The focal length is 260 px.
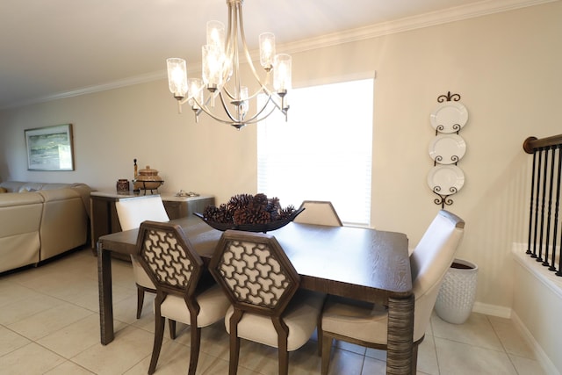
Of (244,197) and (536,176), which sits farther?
(536,176)

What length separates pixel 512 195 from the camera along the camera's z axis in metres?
2.19

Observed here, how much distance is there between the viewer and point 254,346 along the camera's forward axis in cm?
189

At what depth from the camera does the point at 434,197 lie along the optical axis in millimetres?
2414

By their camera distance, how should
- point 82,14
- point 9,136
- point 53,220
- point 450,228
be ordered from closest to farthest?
point 450,228 → point 82,14 → point 53,220 → point 9,136

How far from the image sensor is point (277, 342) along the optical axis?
51.9 inches

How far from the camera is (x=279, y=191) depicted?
312 centimetres

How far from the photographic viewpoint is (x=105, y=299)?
1.89 meters

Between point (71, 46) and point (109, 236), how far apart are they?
2451mm

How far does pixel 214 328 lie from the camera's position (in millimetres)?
2104

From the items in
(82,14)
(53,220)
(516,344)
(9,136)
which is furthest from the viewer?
(9,136)

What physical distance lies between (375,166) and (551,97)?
1.38 metres

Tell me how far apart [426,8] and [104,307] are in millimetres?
3445

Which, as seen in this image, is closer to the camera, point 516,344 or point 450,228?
point 450,228

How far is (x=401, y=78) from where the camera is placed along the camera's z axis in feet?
8.10

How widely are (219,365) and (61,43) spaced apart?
3512 millimetres

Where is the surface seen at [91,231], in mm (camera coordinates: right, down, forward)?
(-2641, 613, 3689)

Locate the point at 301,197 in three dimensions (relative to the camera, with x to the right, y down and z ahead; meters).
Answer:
(0.23, 0.11, 3.00)

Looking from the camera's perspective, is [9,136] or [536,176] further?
[9,136]

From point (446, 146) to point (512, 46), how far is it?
2.92ft

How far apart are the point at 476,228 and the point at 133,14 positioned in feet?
11.5

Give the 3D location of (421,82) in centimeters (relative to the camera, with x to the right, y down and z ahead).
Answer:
(127, -96, 240)

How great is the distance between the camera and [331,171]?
112 inches
